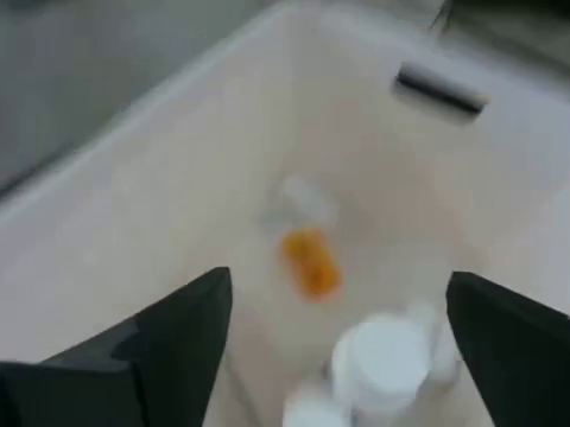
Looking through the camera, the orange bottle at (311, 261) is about 39.4 cm away.
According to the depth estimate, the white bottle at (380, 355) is 23.3 cm from the camera.
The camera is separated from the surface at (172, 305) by 8.1 cm.
